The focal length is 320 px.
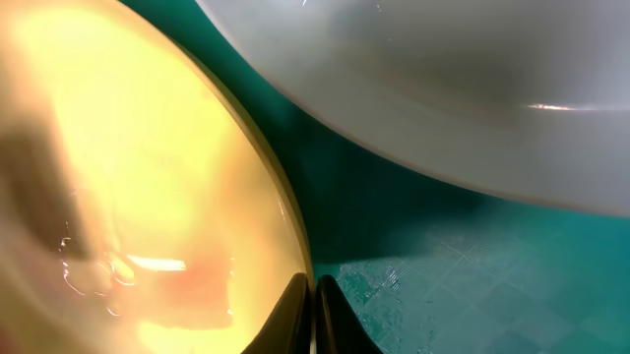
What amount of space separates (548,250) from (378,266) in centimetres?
4.8

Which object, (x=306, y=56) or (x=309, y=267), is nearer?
(x=306, y=56)

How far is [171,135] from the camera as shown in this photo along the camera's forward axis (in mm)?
105

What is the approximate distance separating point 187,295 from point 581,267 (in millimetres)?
135

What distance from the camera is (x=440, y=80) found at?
7.9cm

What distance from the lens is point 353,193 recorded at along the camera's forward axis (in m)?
0.098

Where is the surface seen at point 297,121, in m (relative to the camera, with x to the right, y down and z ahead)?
(-0.004, -0.016, 0.096)

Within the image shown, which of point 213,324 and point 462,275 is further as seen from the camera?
point 213,324

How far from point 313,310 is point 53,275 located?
14.2 cm

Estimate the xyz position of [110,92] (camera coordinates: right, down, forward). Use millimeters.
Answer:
(-68, -28, 107)

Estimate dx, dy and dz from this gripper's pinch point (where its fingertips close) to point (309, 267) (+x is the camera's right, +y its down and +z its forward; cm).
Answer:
(-0.1, -0.4, 1.3)

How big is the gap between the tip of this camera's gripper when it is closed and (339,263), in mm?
16

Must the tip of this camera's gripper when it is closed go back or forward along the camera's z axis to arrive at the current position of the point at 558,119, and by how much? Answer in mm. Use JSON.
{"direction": "back", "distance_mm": 21}

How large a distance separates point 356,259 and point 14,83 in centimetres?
14.0

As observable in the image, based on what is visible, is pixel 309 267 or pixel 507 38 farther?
pixel 309 267

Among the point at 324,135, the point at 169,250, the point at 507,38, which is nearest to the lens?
the point at 507,38

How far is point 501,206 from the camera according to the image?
88mm

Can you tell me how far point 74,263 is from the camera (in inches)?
5.70

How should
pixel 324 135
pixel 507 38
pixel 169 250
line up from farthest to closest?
1. pixel 169 250
2. pixel 324 135
3. pixel 507 38

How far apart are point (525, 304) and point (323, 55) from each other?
0.092 metres

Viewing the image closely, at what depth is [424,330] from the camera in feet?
0.348

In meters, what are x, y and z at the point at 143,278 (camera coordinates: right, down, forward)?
(-0.072, 0.044, 0.135)

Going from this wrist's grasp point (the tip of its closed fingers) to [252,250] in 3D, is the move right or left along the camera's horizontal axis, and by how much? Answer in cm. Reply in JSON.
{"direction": "left", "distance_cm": 2.1}

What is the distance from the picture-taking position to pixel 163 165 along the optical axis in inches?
4.36

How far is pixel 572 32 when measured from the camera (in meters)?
0.068

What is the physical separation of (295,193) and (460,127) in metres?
0.052

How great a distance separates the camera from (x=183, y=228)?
118 millimetres
